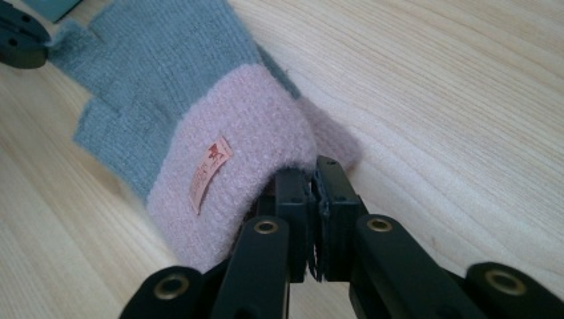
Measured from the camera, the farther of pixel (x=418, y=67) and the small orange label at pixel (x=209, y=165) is pixel (x=418, y=67).
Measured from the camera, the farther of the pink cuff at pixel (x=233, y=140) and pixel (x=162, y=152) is pixel (x=162, y=152).
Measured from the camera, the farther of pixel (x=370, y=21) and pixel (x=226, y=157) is pixel (x=370, y=21).
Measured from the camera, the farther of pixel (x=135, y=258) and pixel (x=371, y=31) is pixel (x=371, y=31).
